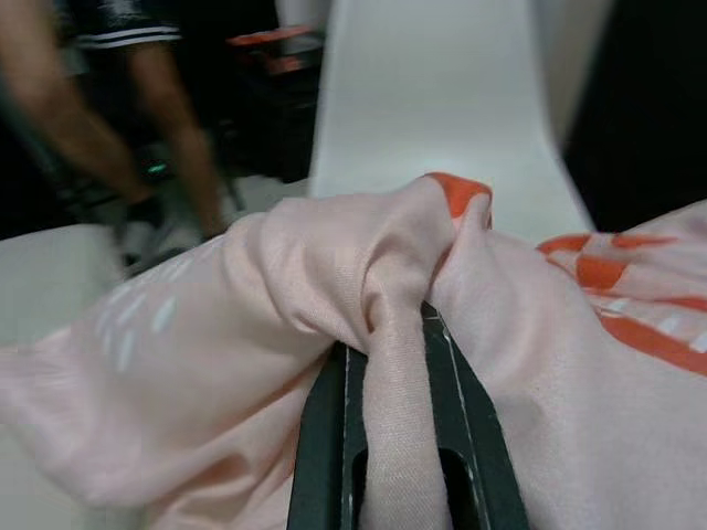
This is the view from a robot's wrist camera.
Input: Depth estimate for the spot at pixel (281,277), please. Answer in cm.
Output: That's 9.3cm.
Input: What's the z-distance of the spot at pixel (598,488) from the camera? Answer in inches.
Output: I'd estimate 3.0in.
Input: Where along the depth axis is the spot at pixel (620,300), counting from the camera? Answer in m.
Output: The camera is 0.180m from the spot at pixel (620,300).
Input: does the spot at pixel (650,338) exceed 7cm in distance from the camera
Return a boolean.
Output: true
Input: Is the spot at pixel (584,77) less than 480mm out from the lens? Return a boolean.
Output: false
